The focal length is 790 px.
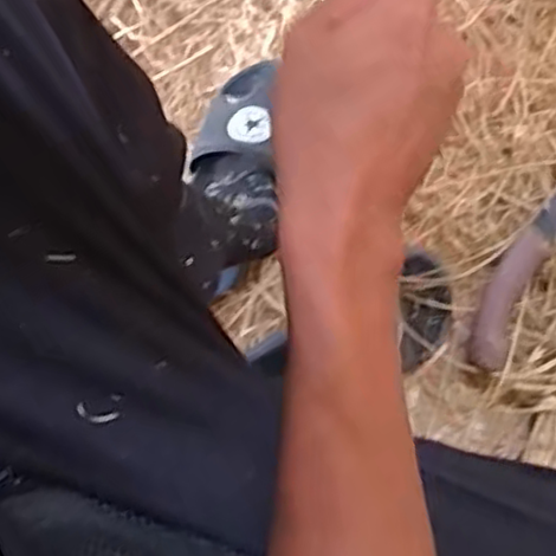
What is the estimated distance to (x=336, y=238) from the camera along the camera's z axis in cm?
29.9

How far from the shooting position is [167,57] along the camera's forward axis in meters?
0.851

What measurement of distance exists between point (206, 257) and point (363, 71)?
36.9 centimetres

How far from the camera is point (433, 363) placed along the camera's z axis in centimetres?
77.9

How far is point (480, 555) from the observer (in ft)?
1.404

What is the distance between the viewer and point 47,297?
37.7cm

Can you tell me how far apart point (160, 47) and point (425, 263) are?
37.6 centimetres

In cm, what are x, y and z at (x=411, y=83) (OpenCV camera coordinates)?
(5.1, -7.5, 29.4)

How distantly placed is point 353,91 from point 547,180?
48.3 centimetres

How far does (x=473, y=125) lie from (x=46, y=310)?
48.3cm

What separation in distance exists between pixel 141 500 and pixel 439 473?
6.24 inches

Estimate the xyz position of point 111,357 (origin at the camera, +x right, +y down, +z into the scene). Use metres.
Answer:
(-0.078, 0.036, 0.392)

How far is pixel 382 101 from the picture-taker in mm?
292

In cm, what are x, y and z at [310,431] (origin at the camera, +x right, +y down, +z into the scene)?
(1.3, 5.5, 30.5)

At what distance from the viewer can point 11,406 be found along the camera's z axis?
0.397 meters

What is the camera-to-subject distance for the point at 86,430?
396 millimetres

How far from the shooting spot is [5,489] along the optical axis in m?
0.416

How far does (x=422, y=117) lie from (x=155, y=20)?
0.606m
